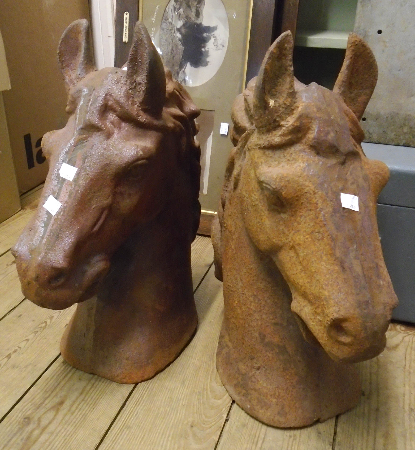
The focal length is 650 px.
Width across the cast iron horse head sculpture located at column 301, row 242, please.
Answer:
Somewhere near 21.1 centimeters.
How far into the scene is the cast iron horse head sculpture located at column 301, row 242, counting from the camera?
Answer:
I'd estimate 80.9 centimeters.
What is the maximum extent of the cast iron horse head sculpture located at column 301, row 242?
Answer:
50.0 centimeters end to end.
